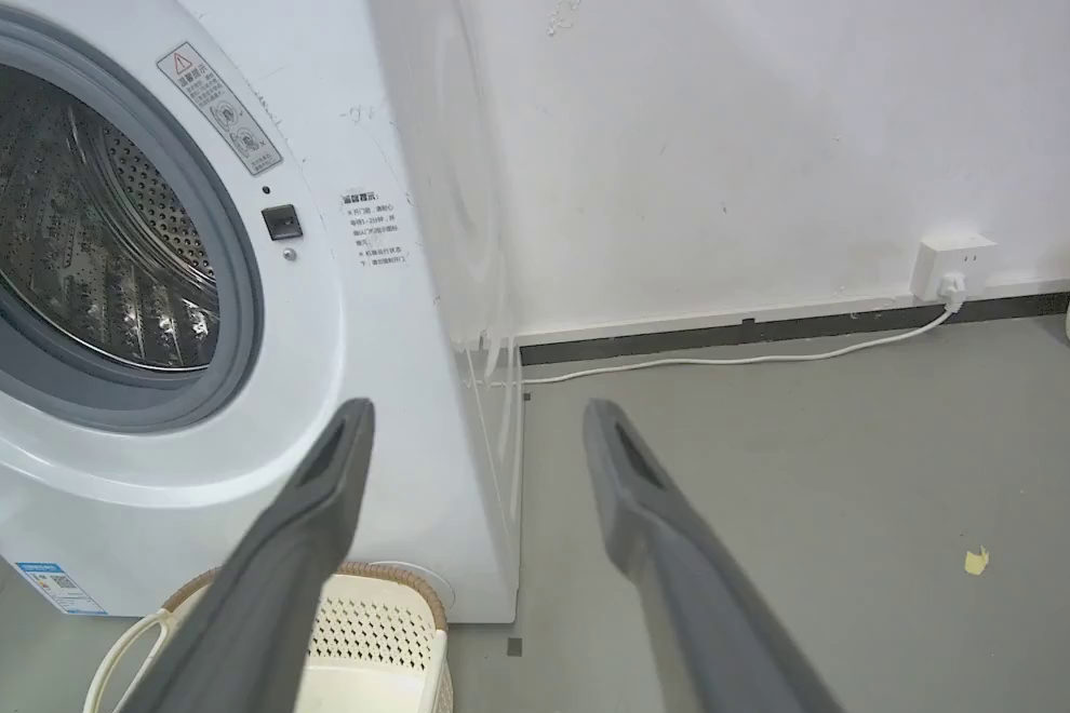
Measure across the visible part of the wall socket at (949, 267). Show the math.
Real size ≈ 11.6 cm
Edge pixels: (914, 267), (993, 267)
Apparent size = 993 - 914 = 79 px
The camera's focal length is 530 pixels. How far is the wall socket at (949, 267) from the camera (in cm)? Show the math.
Distance from the camera = focal length * real size / apparent size = 530 * 11.6 / 79 = 77.8 cm
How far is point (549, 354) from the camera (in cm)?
98.0
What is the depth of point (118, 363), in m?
0.561
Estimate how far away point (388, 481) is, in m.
0.456
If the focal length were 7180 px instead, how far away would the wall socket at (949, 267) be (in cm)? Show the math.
Distance from the camera = focal length * real size / apparent size = 7180 * 11.6 / 79 = 1054.3 cm
